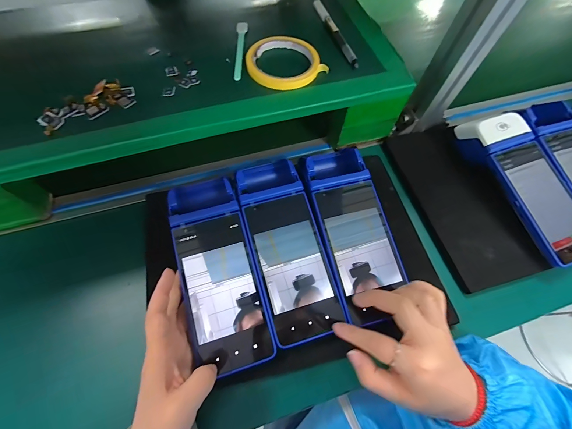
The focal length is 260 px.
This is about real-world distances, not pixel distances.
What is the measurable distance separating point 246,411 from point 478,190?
406 millimetres

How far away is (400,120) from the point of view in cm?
42.9

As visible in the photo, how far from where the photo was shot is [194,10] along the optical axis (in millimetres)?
427

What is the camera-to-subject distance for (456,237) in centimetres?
35.1

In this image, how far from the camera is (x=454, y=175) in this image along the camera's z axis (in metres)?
0.38

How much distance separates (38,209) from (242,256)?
0.27 m

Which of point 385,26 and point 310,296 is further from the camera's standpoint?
point 385,26

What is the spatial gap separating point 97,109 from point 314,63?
0.26 m

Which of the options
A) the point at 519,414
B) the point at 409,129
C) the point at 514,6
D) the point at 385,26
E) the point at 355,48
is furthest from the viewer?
the point at 385,26

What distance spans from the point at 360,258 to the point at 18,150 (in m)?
0.39

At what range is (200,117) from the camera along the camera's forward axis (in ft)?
1.03

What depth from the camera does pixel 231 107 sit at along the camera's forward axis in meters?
0.33

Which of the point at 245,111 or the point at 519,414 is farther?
the point at 245,111

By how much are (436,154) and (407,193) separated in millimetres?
78

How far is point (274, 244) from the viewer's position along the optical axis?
30.1 centimetres

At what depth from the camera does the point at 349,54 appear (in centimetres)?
35.0

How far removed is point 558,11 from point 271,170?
75.80 inches

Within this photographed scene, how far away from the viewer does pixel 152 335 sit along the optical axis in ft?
0.74

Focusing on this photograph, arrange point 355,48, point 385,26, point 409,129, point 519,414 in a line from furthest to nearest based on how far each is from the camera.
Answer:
point 385,26
point 409,129
point 355,48
point 519,414

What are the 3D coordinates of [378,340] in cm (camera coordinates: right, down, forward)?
(8.1, 11.0, 22.8)

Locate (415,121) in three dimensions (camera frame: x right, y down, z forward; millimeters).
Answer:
(201, -145, 408)

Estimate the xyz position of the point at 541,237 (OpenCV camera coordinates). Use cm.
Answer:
(31.6, 2.8, 32.4)

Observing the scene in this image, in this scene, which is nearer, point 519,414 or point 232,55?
point 519,414
